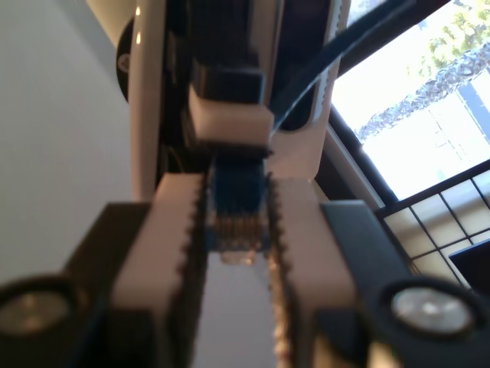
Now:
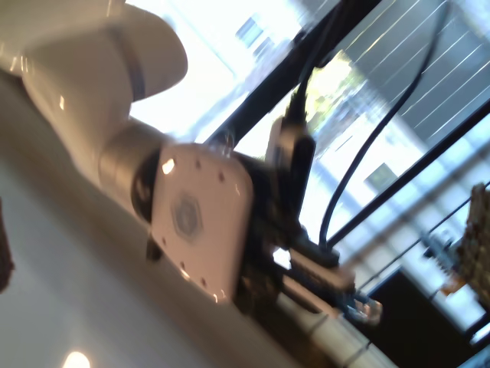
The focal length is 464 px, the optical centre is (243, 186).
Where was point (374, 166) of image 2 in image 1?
out of view
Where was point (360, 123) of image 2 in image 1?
out of view
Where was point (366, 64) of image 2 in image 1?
out of view
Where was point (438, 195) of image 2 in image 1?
out of view
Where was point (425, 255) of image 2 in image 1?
out of view
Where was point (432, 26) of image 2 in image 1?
out of view
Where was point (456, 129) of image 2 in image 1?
out of view
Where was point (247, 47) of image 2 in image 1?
out of view
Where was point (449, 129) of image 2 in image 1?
out of view
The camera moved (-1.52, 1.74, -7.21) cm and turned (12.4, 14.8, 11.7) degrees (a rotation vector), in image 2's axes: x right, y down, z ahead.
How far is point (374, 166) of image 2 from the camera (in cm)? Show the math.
In image 1: out of view, so can't triangulate
Depth ≈ 264.1 cm
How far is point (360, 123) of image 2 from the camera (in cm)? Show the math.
In image 1: out of view, so can't triangulate
Depth ≈ 272.8 cm
